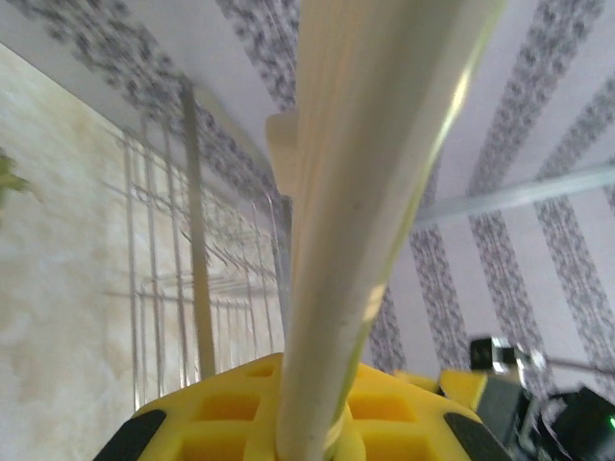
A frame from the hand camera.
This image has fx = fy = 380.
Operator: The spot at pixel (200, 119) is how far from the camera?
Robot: ~427 mm
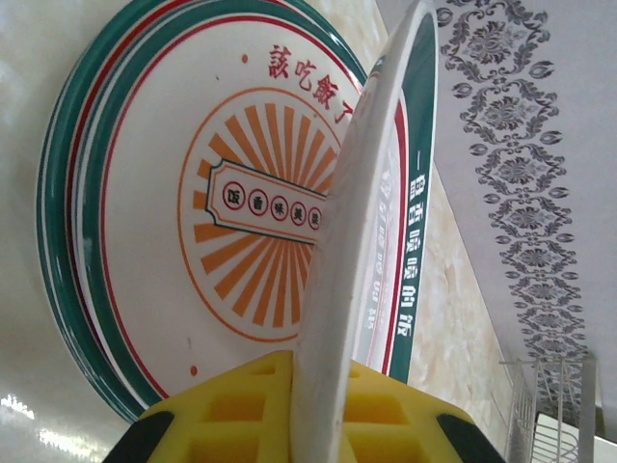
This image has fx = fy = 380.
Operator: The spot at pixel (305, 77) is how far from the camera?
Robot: ~176 mm
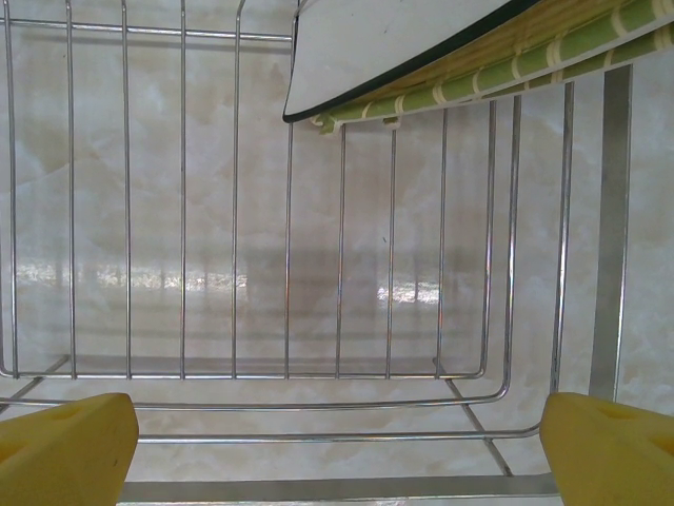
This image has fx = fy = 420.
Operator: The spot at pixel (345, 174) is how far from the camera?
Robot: ~263 mm
